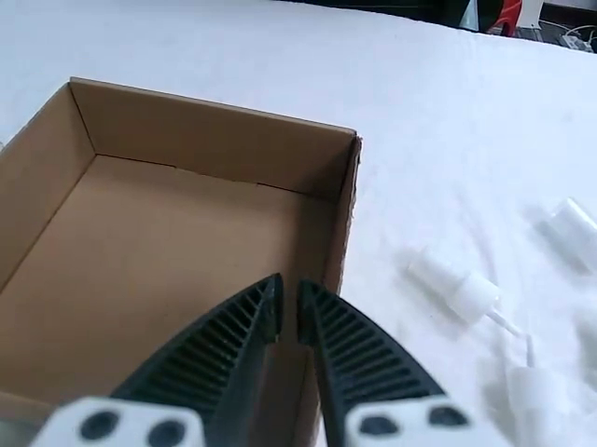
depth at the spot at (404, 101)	31.1 cm.
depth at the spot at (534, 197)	26.6 cm.
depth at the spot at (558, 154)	29.2 cm.
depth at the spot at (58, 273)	20.5 cm.
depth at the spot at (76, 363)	18.1 cm.
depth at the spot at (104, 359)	18.3 cm.
